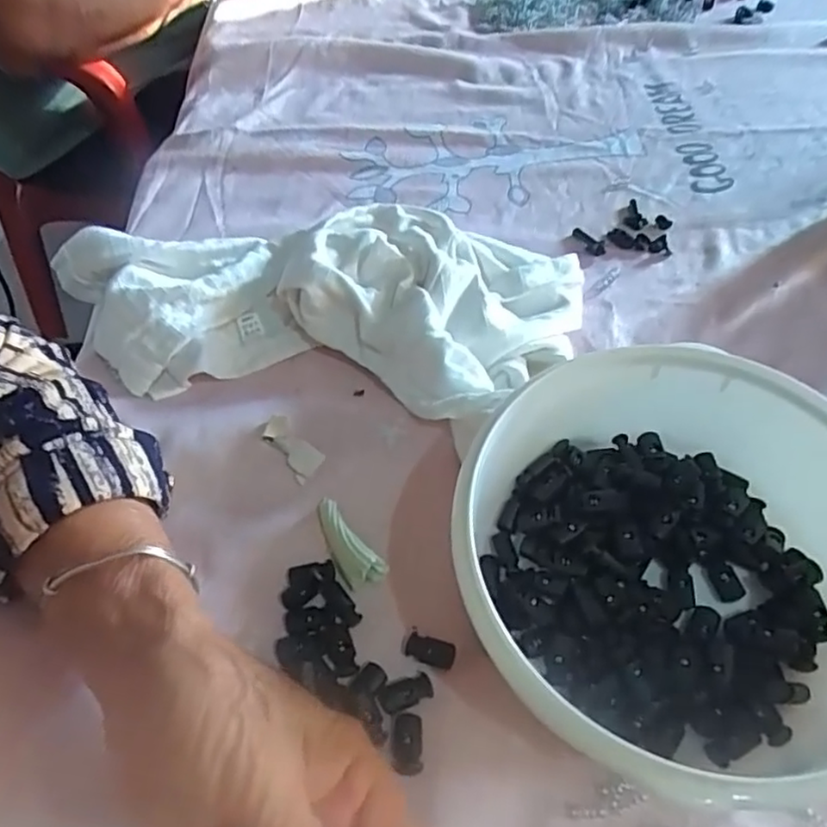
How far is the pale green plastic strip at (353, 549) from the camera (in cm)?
30.0
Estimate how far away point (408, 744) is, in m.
0.250
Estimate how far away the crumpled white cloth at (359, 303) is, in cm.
38.1
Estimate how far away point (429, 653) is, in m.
0.276
